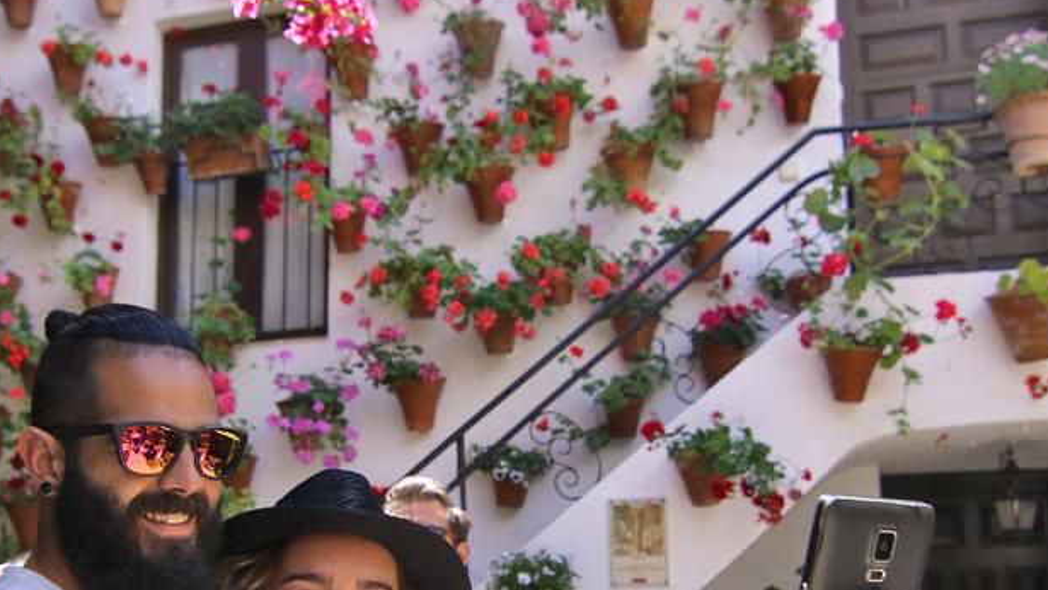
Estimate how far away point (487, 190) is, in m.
6.871
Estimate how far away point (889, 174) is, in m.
5.816
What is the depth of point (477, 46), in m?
7.039
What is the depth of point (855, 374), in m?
5.422
